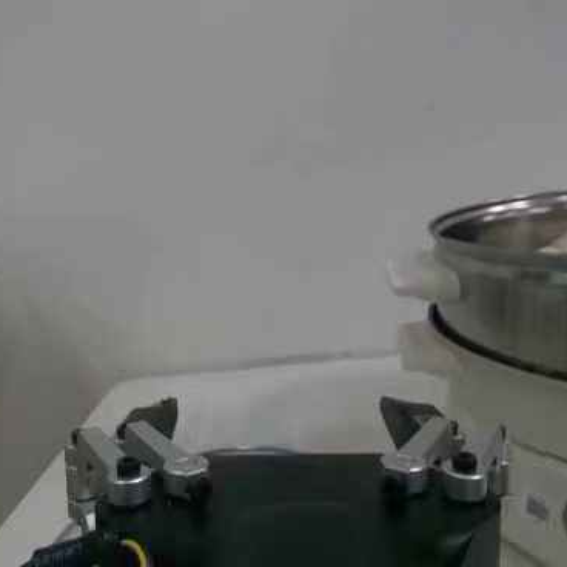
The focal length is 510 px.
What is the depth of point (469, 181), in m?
0.641
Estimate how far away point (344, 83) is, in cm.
62.8
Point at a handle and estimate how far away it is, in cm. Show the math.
Location: (422, 278)
Edge pixels: (391, 287), (455, 271)
Size in pixels = sqrt((455 - 391)^2 + (287 - 271)^2) = 66 px
True size ≈ 4.4 cm
Depth = focal length * true size / size in pixels = 510 * 4.4 / 66 = 34.0 cm
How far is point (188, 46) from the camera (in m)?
0.639
